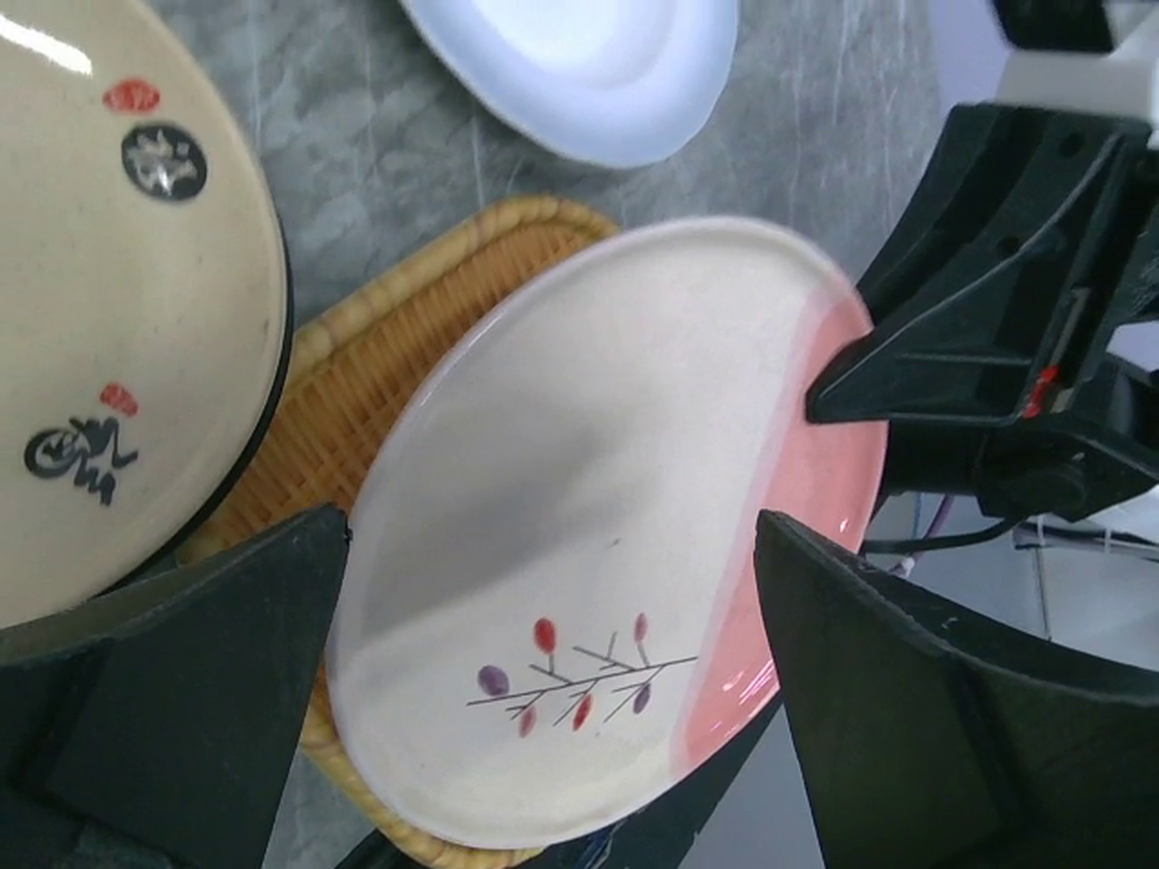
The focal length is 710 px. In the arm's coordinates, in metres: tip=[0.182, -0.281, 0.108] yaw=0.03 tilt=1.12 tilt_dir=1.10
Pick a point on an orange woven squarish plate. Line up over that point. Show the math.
Orange woven squarish plate: pixel (408, 353)
Going straight down, the gripper lands at: (443, 512)
Gap right in the picture ≈ 0.012 m, after correcting for the viewing angle (in raw pixels, the point is left of the landing spot)
Gap up in the picture ≈ 0.046 m
Picture right, in the arm's axes = (cos(yaw), sin(yaw)) = (cos(0.03), sin(0.03)) = (1.000, 0.030)
Picture up, in the arm's axes = (-sin(yaw), cos(yaw)) = (-0.030, 1.000)
Move = gap right × picture right + gap up × picture up = 0.012 × (1.000, 0.030) + 0.046 × (-0.030, 1.000) = (0.011, 0.046) m
Goal = tip + move = (0.182, -0.281) + (0.011, 0.046) = (0.193, -0.235) m
Length of the move = √(0.011² + 0.046²) = 0.047 m
Already lined up (within 0.02 m)? 0.047 ≥ 0.02, so no
